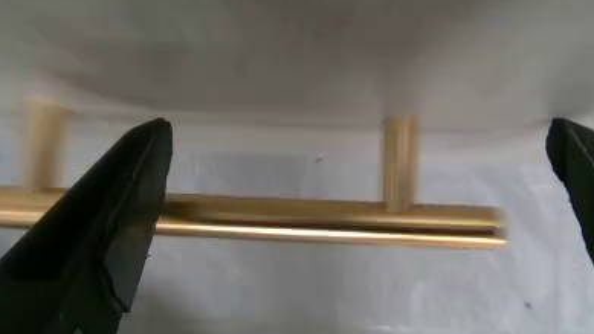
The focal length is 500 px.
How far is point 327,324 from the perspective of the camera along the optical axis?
57.6 centimetres

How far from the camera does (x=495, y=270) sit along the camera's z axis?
563 mm

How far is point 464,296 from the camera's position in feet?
1.857

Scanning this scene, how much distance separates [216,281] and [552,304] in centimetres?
38.3

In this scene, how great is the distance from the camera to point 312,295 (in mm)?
575

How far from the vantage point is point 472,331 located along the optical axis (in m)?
0.567

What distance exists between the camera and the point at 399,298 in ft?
1.868

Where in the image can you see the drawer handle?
(214, 220)

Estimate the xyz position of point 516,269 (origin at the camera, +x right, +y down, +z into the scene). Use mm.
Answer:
(252, 117, 562)

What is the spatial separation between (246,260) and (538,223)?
1.102 ft

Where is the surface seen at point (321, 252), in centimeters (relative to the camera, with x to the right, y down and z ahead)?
(2.9, 9.7, 57.3)

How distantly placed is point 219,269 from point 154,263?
7.3cm

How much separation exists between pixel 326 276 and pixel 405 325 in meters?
0.106

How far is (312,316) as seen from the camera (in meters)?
0.576

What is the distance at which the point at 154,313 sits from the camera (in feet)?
1.920
